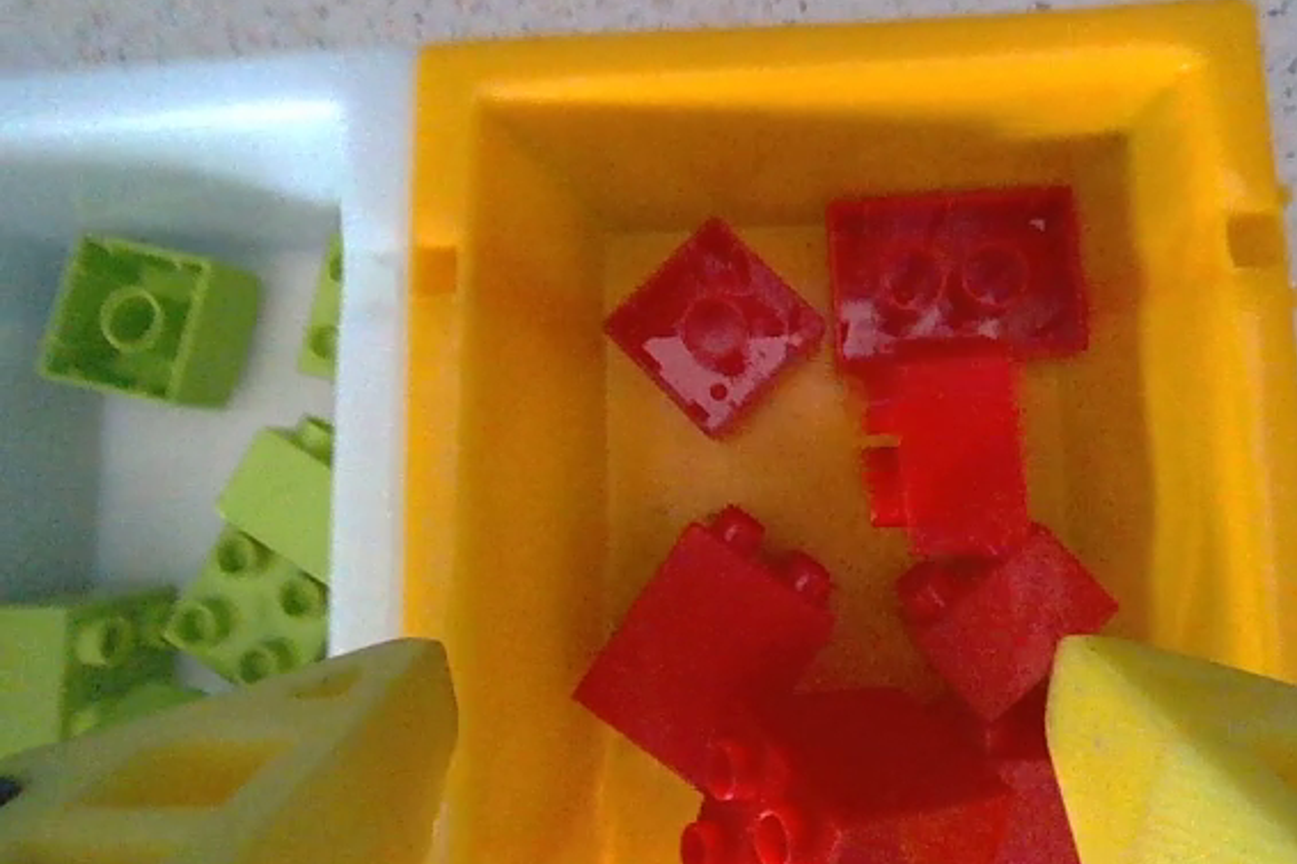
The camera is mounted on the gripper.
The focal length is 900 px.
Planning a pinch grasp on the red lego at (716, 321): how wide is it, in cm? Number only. 3.2
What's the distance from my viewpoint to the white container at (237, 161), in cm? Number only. 15.2
